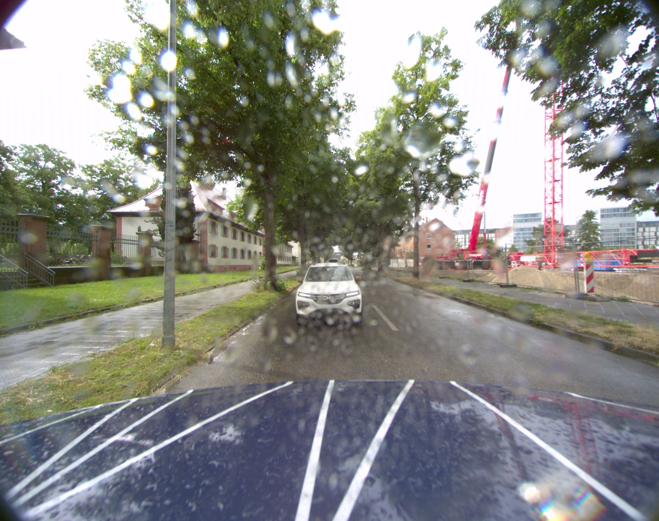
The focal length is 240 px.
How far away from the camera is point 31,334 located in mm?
4991

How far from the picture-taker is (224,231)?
1320 inches

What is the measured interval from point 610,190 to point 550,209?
6051cm

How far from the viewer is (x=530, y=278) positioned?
25.9m

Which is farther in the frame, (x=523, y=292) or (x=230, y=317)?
(x=523, y=292)

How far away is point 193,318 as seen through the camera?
260 inches

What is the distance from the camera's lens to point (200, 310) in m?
7.61

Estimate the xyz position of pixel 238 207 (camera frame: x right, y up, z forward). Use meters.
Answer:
(-7.76, 4.53, 20.46)

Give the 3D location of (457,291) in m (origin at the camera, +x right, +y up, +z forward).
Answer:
(6.19, -1.51, 11.28)

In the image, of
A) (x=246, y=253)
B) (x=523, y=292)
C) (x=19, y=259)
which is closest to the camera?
(x=523, y=292)

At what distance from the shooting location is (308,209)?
73.0ft

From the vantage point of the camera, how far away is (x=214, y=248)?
30394mm

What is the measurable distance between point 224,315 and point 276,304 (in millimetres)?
2393

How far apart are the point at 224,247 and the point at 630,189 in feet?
114

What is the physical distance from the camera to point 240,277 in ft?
60.3

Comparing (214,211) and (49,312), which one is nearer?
(49,312)

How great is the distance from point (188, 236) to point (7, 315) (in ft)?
65.9

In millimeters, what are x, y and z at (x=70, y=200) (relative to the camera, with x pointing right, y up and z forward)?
(-30674, 7111, 28515)

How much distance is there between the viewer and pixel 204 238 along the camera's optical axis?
27940 millimetres

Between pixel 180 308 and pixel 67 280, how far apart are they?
11395mm

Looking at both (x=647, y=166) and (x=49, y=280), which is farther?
(x=49, y=280)

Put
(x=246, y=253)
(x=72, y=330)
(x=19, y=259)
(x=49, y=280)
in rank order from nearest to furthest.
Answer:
(x=72, y=330) < (x=49, y=280) < (x=19, y=259) < (x=246, y=253)

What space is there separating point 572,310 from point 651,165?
4.33m
